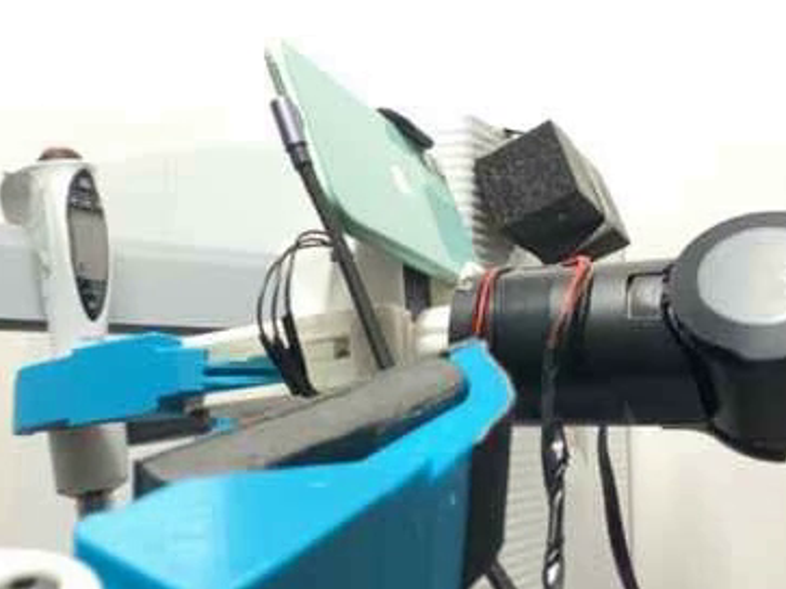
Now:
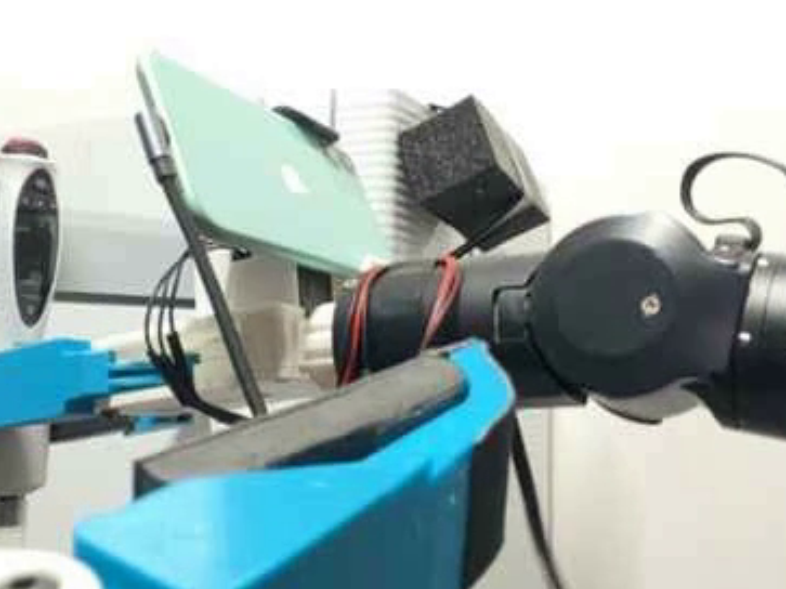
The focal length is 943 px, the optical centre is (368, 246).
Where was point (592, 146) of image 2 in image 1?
[667, 165]
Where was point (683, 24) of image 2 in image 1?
[760, 41]
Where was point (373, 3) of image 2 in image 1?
[439, 26]
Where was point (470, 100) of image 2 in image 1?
[548, 125]
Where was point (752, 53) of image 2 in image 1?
out of view
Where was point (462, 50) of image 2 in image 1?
[530, 72]
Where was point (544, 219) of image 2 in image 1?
[624, 244]
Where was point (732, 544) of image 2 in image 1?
out of view
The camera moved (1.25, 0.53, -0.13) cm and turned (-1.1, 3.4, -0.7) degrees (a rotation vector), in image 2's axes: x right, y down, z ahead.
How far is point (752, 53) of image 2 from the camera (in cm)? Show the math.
Same point in image 1: out of view, so can't triangulate
Depth by eye ≈ 78.2 cm
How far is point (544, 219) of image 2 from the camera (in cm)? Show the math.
Same point in image 1: (624, 244)
Lens distortion: small
With the camera's turn undone = (624, 244) rotated by (1.1, -3.4, 0.7) degrees = (565, 229)
Shift in x = 565 - 544 = 21 px
Pixels from centre = 565 - 368 = 197 px
Depth = (focal length × move right - pixels from centre × move ahead) / shift = (943 × 1.25 - 197 × (-0.13)) / 21 = (1178.75 - (-25.61)) / 21 = 1204.36 / 21 = 57.4 cm
